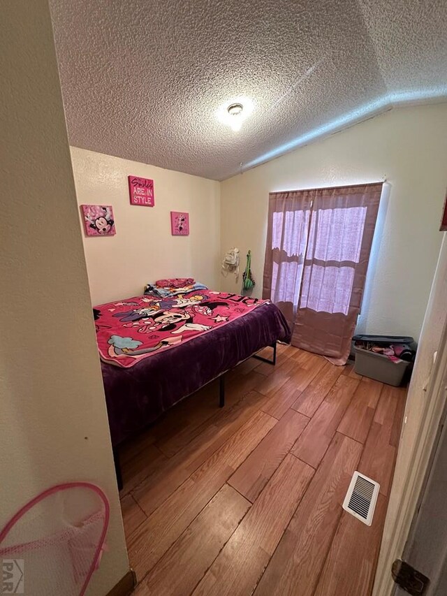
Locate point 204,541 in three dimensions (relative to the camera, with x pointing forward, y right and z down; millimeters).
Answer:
(1058, -91, 1150)

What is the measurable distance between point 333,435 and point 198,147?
9.79 ft

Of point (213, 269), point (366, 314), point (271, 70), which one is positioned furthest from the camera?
point (213, 269)

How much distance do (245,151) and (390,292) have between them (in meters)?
2.25

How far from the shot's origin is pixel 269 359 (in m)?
2.62

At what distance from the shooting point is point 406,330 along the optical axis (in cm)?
228

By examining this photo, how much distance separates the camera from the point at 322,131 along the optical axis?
2.37 meters

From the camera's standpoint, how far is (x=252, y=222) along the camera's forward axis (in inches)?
129

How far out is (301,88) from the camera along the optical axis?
1.70 meters

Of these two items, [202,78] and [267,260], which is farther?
[267,260]

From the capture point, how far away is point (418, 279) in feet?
7.01

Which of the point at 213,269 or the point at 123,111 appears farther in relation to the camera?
the point at 213,269

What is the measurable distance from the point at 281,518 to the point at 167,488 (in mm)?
636

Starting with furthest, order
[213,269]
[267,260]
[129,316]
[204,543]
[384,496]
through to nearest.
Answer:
[213,269], [267,260], [129,316], [384,496], [204,543]

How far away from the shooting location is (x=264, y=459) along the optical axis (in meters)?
1.45

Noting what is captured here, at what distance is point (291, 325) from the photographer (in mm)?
2992

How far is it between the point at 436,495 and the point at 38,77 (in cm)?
111

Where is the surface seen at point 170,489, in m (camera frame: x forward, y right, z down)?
(1.28, -0.30, 1.09)

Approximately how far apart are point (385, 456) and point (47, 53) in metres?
2.33

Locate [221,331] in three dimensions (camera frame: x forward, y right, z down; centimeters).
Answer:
(175, -1, 26)

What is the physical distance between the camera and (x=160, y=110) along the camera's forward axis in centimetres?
179

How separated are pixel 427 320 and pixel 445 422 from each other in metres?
1.59

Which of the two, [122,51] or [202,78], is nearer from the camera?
[122,51]
